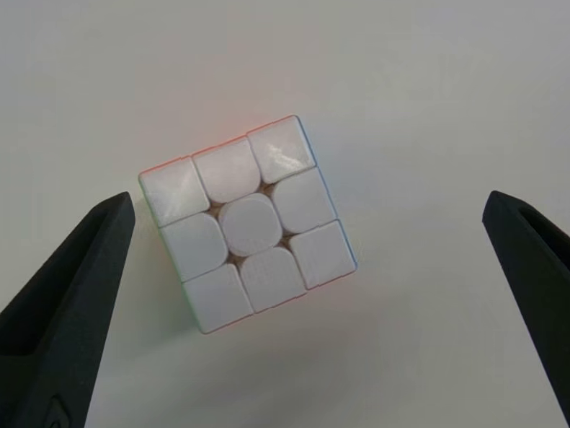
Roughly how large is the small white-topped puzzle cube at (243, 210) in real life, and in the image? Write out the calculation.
Actual size: about 5.5 cm
Endpoints: (217, 145), (280, 303)
Apparent size = sqrt((280 - 217)^2 + (303 - 145)^2) = 170 px
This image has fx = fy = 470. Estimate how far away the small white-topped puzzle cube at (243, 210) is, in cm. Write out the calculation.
Distance = focal length * actual size / apparent size = 470 * 5.5 / 170 = 15.2 cm
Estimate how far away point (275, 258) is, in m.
0.15
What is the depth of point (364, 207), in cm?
21.4
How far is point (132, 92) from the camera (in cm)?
20.3
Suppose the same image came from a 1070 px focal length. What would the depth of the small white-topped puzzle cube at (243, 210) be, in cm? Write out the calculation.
Distance = focal length * actual size / apparent size = 1070 * 5.5 / 170 = 34.6 cm
